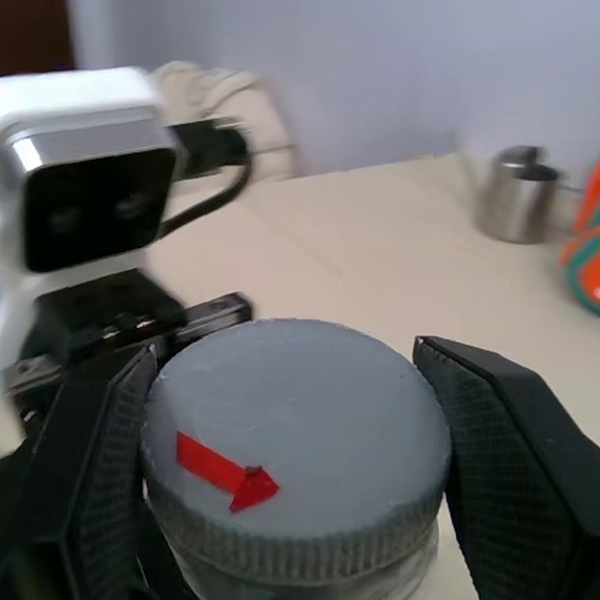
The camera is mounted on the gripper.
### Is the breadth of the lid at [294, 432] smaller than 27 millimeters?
No.

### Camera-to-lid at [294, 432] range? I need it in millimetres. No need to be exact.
83

